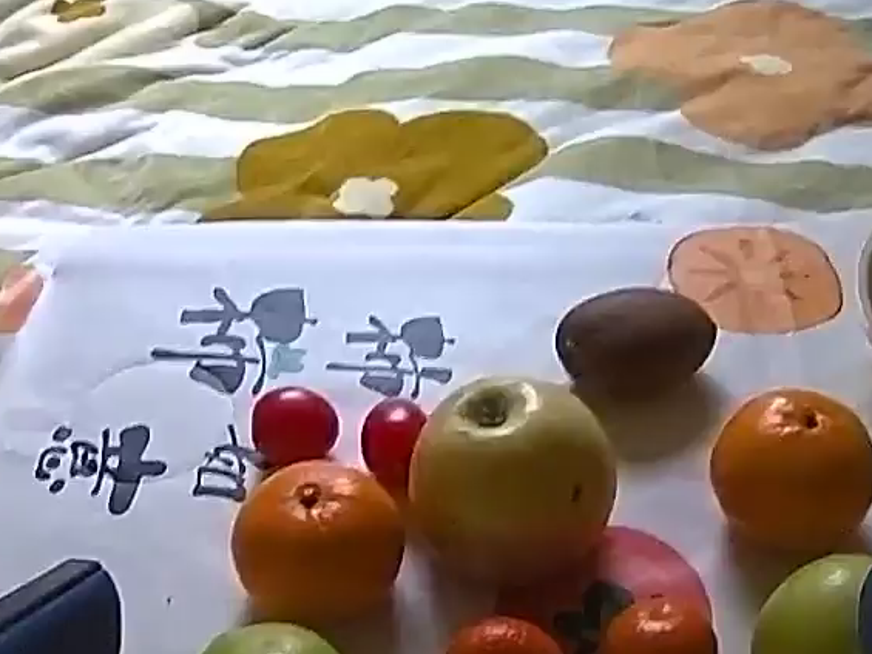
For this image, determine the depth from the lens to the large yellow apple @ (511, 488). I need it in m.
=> 0.376 m
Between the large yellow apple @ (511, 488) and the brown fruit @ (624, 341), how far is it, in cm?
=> 10.8 cm
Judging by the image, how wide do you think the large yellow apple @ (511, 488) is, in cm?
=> 7.1 cm
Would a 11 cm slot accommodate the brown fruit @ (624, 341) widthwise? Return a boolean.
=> true
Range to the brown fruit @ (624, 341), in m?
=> 0.462 m
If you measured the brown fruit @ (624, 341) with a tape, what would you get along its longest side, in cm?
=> 6.6 cm
